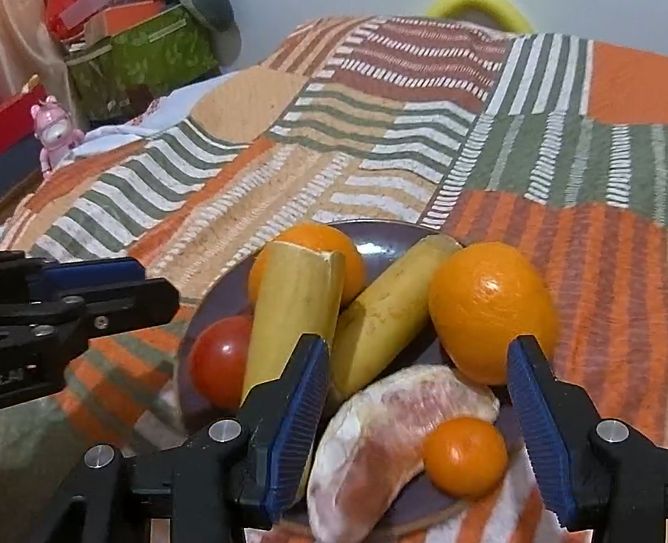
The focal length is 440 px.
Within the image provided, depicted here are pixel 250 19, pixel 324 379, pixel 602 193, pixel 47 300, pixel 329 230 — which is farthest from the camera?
pixel 250 19

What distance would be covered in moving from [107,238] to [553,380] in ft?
1.16

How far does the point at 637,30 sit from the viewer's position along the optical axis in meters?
0.85

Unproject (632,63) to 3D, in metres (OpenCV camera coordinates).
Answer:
(0.323, -0.231, 0.366)

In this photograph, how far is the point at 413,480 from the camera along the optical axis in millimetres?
175

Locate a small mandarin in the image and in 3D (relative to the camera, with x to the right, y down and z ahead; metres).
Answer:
(467, 455), at (0.049, 0.072, 0.155)

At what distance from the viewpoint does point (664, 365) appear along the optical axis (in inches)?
7.08

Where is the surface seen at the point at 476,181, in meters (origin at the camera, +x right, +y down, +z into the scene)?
(0.112, -0.071, 0.329)

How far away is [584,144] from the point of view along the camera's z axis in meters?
0.32

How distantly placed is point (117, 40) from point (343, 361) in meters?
1.43

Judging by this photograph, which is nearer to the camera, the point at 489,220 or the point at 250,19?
the point at 489,220

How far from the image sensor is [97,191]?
0.36 m

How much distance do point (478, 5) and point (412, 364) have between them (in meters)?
1.17

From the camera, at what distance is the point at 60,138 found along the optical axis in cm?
82.2

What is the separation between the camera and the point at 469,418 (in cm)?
16.8

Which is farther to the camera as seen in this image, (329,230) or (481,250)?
(329,230)

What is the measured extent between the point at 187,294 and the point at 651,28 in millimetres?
1265

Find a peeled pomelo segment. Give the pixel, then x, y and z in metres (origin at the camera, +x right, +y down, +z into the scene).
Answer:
(385, 452), at (0.019, 0.077, 0.175)

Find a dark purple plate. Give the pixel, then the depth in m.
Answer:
(385, 238), 0.274 m

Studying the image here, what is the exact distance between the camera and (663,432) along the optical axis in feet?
0.53

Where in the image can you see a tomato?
(221, 363)
